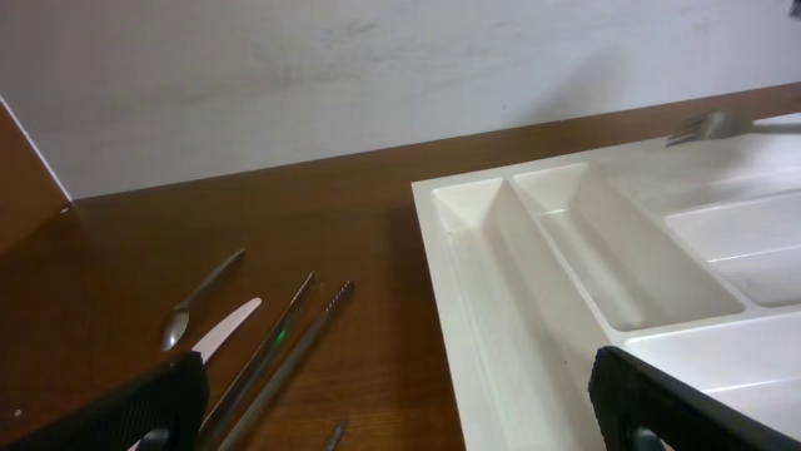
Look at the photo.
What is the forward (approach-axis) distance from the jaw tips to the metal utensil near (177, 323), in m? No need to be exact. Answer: Around 0.21 meters.
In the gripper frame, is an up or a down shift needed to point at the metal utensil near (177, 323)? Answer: Down.
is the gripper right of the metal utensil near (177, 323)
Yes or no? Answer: Yes.
